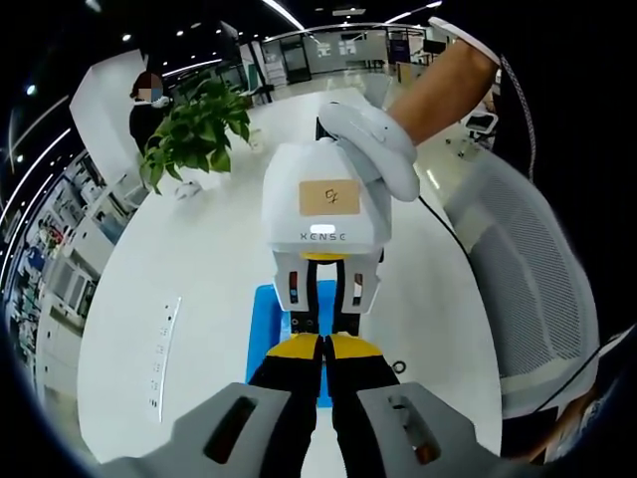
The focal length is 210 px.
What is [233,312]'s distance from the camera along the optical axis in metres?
0.330

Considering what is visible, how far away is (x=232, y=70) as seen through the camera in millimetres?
4232

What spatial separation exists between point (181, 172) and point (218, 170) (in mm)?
157

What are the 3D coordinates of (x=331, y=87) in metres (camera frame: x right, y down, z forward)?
(0.200, -3.312, 3.696)

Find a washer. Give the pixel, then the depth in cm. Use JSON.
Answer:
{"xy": [398, 367], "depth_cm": 23.3}

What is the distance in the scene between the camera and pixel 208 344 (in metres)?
0.294

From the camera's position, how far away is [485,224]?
0.331m

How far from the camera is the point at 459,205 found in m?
0.365

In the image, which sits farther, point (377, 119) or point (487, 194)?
point (487, 194)

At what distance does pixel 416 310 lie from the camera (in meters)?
0.280

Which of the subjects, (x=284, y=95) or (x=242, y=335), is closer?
(x=242, y=335)

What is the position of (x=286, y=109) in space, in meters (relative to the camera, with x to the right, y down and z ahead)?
(-0.231, -0.827, 1.135)

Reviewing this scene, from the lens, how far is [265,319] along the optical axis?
0.289m

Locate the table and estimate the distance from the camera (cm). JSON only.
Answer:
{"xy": [199, 259], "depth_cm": 42.7}

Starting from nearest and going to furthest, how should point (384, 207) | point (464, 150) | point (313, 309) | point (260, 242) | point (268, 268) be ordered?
1. point (384, 207)
2. point (313, 309)
3. point (268, 268)
4. point (260, 242)
5. point (464, 150)

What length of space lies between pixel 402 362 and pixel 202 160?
607 mm

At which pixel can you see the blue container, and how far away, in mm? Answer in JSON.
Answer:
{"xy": [261, 339], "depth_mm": 264}

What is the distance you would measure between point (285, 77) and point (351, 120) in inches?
270.99

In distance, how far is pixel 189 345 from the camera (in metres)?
0.294

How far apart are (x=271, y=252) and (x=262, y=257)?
0.020 metres
